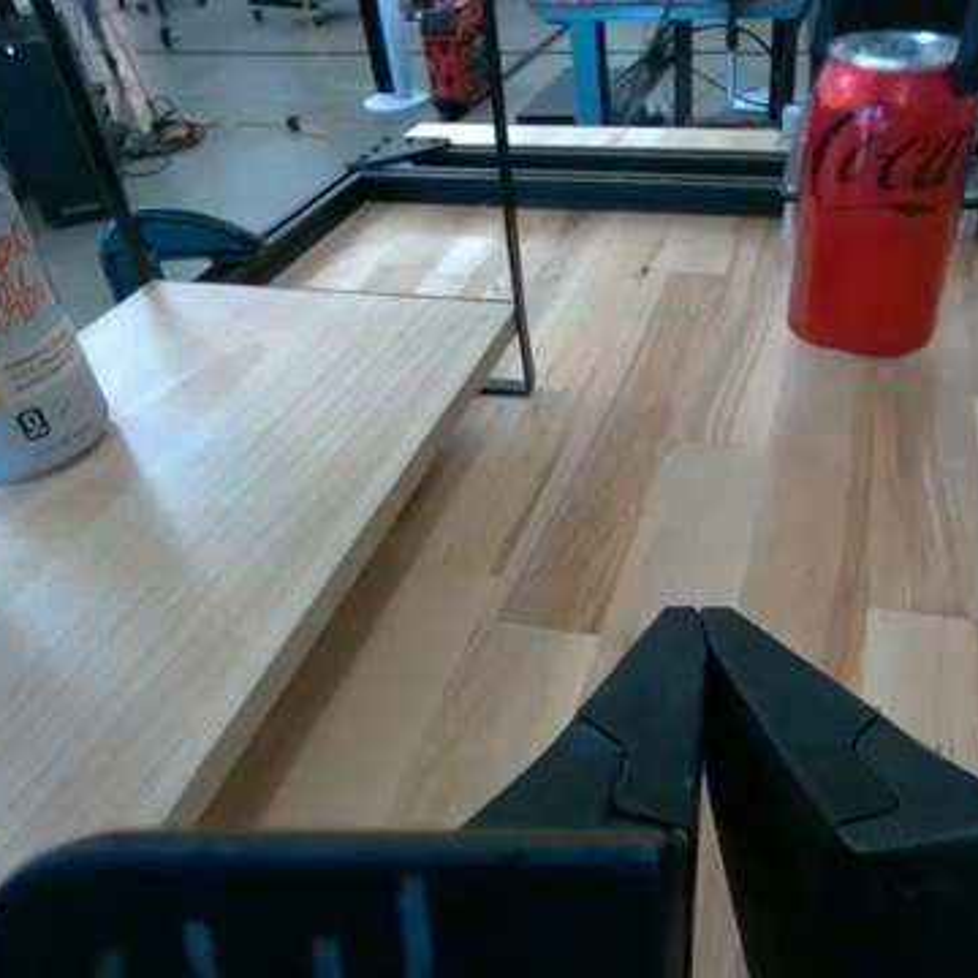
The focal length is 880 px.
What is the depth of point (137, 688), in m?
0.23
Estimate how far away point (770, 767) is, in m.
0.07
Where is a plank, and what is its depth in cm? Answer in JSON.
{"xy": [47, 721], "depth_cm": 22.7}
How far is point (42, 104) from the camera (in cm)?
295.2
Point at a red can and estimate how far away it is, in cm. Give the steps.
Location: (892, 123)
Endpoints: (803, 176), (961, 205)
Span in pixels = √((961 - 803)² + (205 - 176)²) = 161 px
True span ≈ 6.4 cm
Distance = focal length · true span / span in pixels = 880 · 6.4 / 161 = 35.0 cm
